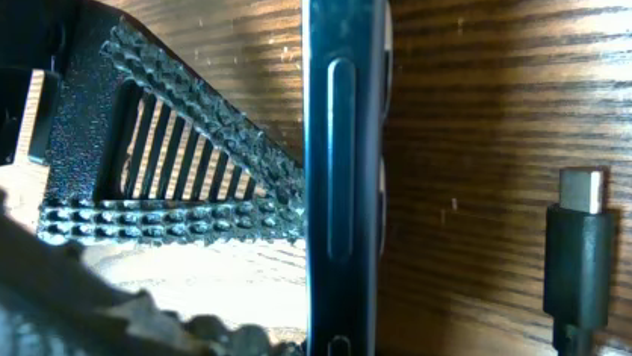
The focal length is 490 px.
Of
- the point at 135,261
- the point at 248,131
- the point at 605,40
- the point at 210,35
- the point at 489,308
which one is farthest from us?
the point at 135,261

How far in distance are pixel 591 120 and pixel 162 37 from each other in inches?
5.55

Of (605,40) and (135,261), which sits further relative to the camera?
(135,261)

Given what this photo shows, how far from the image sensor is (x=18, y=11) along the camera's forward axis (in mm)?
117

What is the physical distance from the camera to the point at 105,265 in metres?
0.26

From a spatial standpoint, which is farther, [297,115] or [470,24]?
[297,115]

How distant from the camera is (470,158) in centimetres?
10.2

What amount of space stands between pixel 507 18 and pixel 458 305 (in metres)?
0.06

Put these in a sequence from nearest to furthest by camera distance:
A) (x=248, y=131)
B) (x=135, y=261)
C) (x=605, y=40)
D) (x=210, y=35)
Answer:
1. (x=605, y=40)
2. (x=248, y=131)
3. (x=210, y=35)
4. (x=135, y=261)

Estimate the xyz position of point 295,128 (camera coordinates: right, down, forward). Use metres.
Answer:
(-0.005, -0.014, 0.137)

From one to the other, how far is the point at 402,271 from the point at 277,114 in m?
0.06

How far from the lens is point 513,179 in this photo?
9.6 cm

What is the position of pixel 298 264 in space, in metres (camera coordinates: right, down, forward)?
(-0.005, 0.026, 0.150)

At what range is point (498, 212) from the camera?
100 mm

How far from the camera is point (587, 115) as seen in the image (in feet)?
0.28

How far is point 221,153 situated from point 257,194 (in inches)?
0.57

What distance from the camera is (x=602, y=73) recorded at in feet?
0.27

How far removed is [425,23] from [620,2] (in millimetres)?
37

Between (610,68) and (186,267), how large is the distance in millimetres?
166

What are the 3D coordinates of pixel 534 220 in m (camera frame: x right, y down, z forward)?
(0.044, 0.008, 0.095)

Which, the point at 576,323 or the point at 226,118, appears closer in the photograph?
the point at 576,323

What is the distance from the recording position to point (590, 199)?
8.2 cm

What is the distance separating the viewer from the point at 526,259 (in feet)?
0.32
